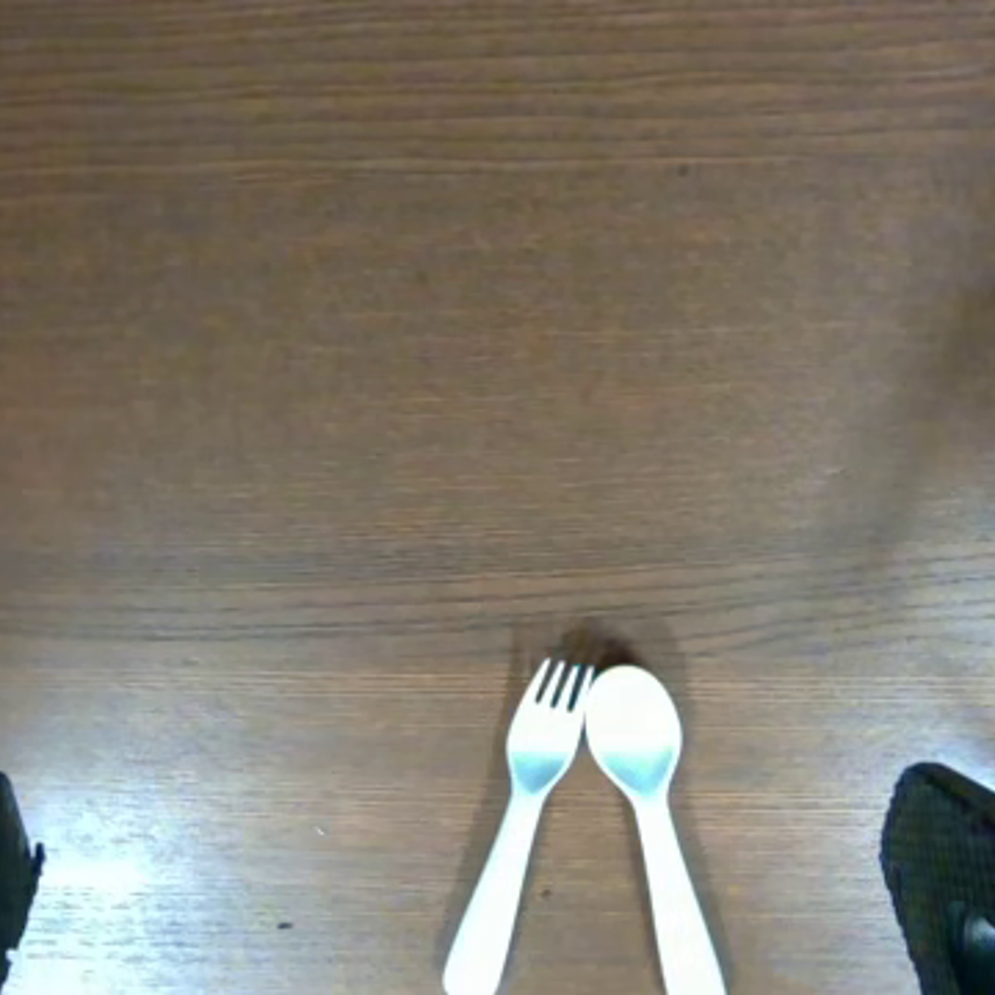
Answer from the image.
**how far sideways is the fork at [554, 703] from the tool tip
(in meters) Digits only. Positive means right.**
+0.032

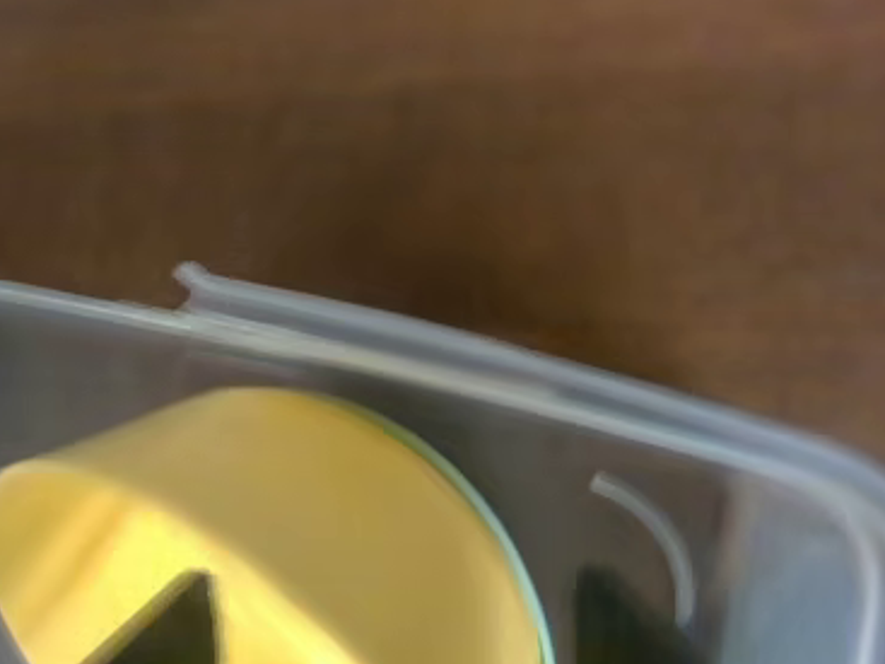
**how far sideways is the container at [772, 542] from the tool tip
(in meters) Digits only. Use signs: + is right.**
+0.092

